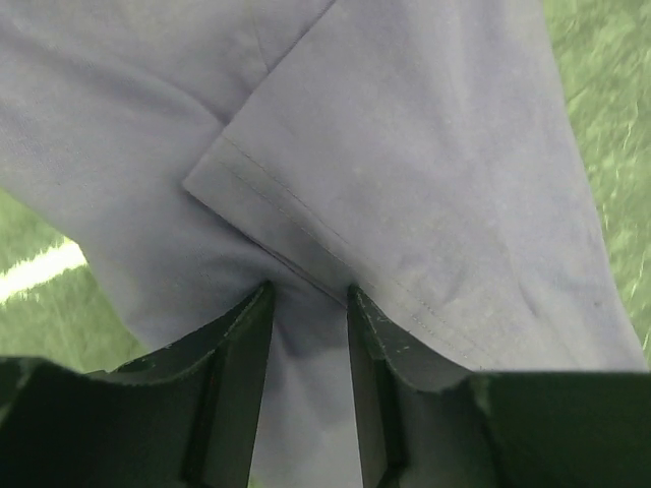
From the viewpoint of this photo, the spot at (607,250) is 8.9 in away.
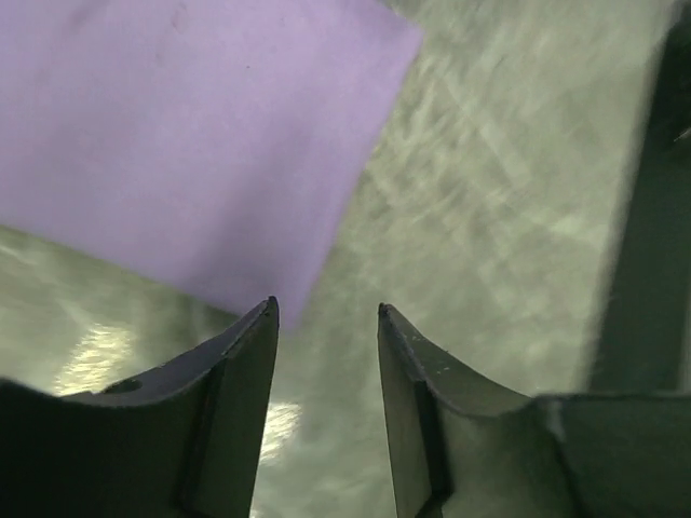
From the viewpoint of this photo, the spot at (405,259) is 11.0 in away.
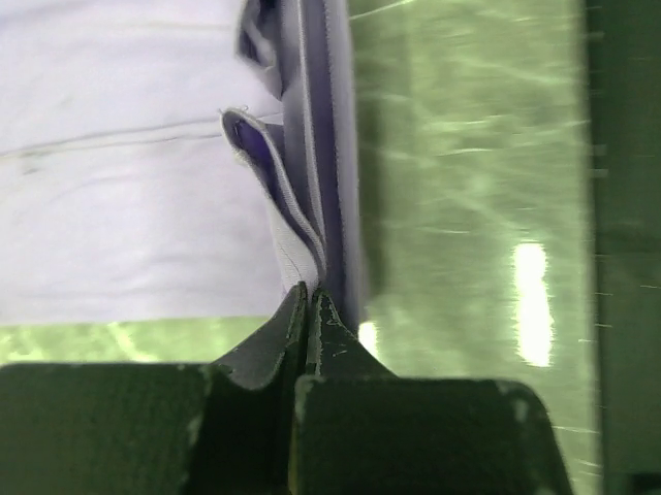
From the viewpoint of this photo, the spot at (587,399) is 7.9 in away.
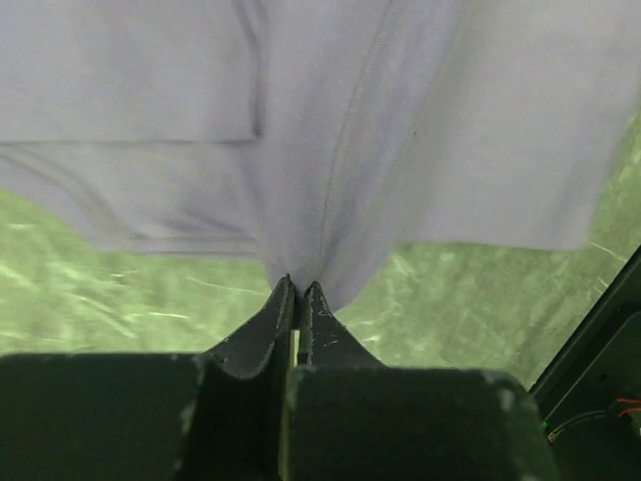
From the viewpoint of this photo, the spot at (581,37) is 7.0 in away.
